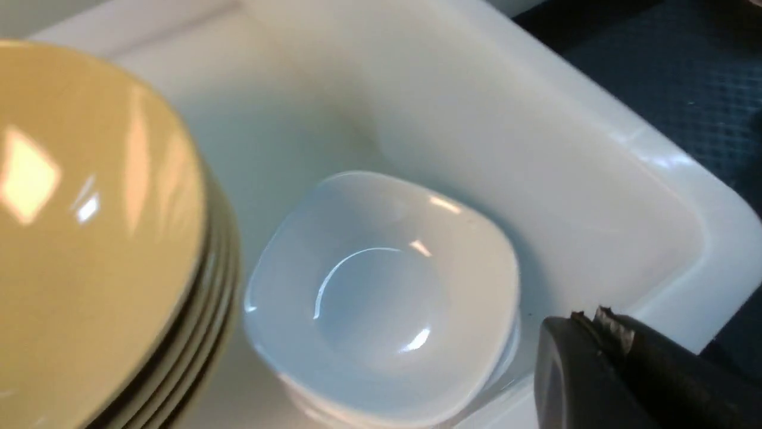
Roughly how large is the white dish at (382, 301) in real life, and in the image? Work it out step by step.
Real size ≈ 13.4 cm
Edges: (268, 243), (498, 358)
Apparent size = √((498 - 268)² + (358 - 243)²) = 257 px
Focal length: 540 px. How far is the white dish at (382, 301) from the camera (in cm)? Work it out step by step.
Distance = focal length × real size / apparent size = 540 × 13.4 / 257 = 28.2 cm
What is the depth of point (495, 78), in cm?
24.8
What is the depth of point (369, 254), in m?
0.302
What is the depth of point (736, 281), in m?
0.192
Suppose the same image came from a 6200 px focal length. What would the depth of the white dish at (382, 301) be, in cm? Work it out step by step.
Distance = focal length × real size / apparent size = 6200 × 13.4 / 257 = 323.3 cm
